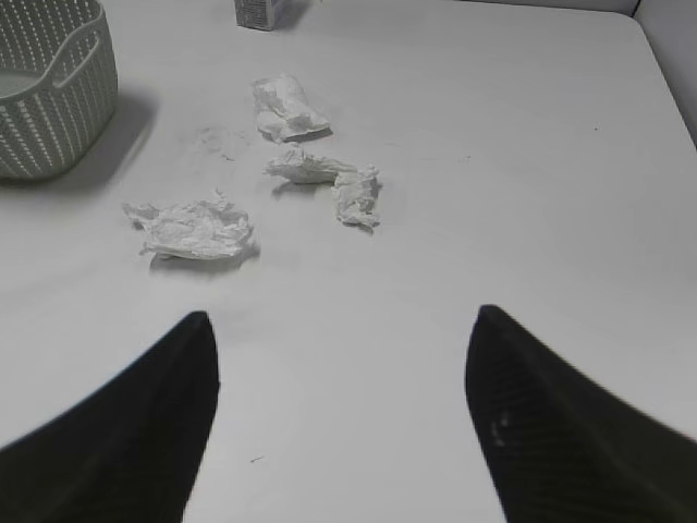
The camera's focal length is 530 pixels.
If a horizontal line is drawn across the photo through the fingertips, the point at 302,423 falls below it.
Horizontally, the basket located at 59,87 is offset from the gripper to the left.
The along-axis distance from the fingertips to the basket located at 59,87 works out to 287 millimetres.
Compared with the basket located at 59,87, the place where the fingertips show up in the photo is lower.
